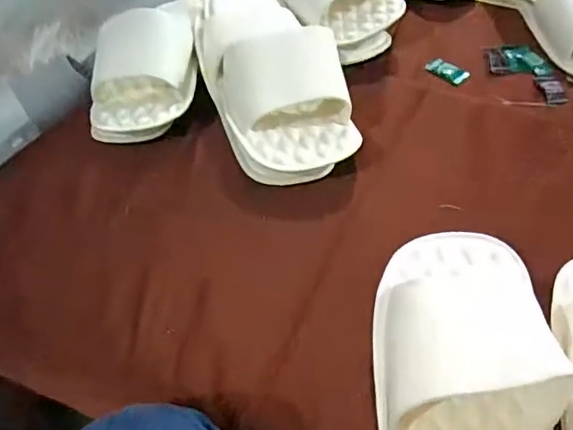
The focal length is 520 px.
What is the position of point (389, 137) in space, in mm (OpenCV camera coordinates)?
(99, -74, 494)

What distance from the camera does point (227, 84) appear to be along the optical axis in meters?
0.495

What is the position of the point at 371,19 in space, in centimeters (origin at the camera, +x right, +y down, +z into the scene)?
(9.2, -20.8, 56.1)

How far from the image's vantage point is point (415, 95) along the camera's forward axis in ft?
1.726

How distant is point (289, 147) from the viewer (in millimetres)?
457

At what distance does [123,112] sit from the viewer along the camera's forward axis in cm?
52.0

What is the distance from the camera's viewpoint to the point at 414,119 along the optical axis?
0.505 metres

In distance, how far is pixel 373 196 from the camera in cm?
45.2

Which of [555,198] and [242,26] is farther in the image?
[242,26]

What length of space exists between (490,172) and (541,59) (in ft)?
0.575

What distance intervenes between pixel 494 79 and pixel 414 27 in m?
0.130

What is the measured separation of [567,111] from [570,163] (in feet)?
0.223

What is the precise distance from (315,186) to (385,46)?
21.3 cm

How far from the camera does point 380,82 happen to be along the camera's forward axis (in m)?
0.545

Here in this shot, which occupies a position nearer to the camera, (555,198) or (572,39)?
(555,198)

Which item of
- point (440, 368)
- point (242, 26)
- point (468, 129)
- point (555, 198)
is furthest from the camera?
point (242, 26)

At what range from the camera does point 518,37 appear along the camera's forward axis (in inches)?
22.16

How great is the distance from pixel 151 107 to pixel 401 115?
0.239 metres

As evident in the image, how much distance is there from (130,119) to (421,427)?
37.6cm

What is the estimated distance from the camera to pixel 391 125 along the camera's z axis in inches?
19.86

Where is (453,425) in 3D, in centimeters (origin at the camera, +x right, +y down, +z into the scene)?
(10.2, 12.9, 30.2)

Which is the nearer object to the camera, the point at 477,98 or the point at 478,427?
the point at 478,427

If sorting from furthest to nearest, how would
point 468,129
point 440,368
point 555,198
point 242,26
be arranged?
point 242,26 → point 468,129 → point 555,198 → point 440,368
